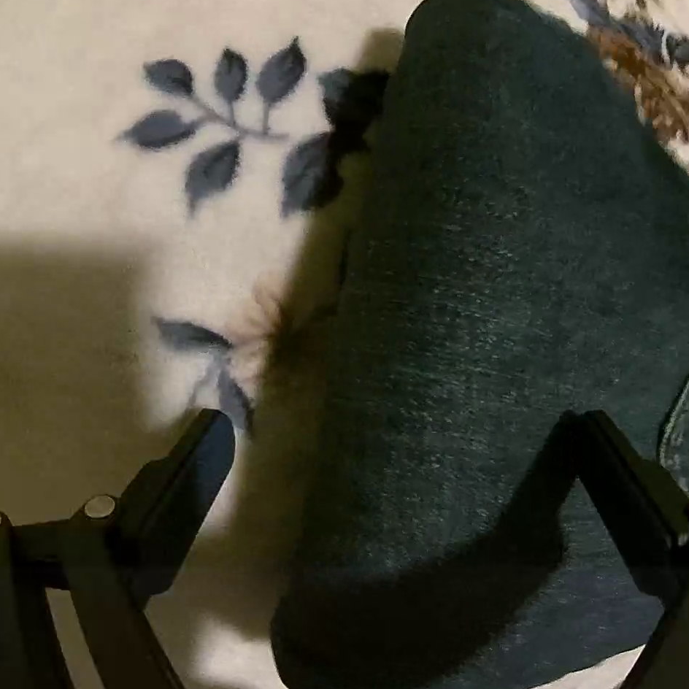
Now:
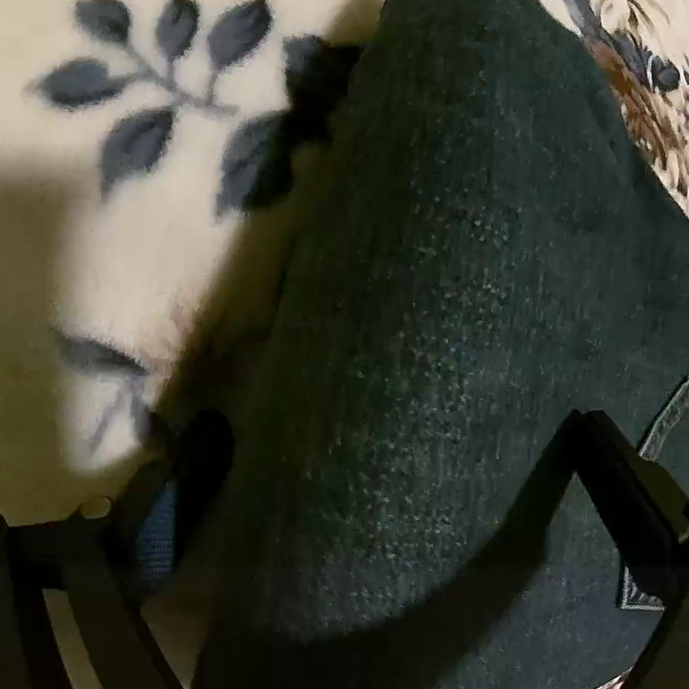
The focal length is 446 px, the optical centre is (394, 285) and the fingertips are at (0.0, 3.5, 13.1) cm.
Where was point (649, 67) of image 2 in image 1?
[664, 45]
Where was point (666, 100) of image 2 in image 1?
[686, 74]
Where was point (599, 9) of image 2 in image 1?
out of view
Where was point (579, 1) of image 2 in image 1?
out of view
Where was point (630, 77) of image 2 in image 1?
[644, 58]
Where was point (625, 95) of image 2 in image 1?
[638, 77]
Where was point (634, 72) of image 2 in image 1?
[648, 52]
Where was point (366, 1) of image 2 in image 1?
[382, 36]
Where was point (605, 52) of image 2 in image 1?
[614, 39]
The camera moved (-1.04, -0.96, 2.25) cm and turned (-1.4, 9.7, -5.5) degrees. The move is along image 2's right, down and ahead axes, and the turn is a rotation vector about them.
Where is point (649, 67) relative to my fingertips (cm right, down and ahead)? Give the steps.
Same point in image 1: (664, 45)
Lens distortion: too large to triangulate
Estimated depth ≈ 22.5 cm
Right of the camera ≈ 16.3 cm
Down from the camera ≈ -13.9 cm
Offset = (right, down, depth) − fingertips = (16.3, -13.9, 22.5) − (0.0, 3.5, 13.1) = (16.3, -17.4, 9.4) cm
Between the fingers? no
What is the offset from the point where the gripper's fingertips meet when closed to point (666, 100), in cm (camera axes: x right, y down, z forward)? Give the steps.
Same point in image 1: (686, 74)
Lens distortion: too large to triangulate
Estimated depth ≈ 23.4 cm
Right of the camera ≈ 17.8 cm
Down from the camera ≈ -12.1 cm
Offset = (right, down, depth) − fingertips = (17.8, -12.1, 23.4) − (0.0, 3.5, 13.1) = (17.8, -15.6, 10.3) cm
Between the fingers? no
